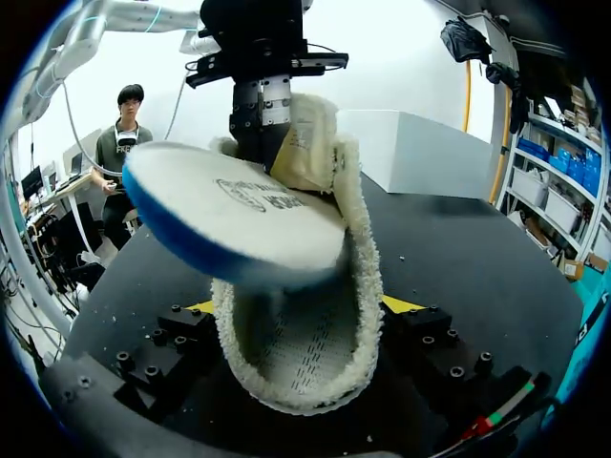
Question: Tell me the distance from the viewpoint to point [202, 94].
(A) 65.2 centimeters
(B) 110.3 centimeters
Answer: B

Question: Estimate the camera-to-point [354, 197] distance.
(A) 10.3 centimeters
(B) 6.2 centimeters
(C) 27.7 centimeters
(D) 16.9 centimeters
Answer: A

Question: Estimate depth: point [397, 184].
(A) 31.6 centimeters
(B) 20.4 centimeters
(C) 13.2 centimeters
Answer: A

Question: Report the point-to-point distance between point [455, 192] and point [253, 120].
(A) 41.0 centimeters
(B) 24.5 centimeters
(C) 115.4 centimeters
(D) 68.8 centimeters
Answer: A

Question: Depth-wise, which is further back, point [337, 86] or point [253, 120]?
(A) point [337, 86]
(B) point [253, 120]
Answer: A

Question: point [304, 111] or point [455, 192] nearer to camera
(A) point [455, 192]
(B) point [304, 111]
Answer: B

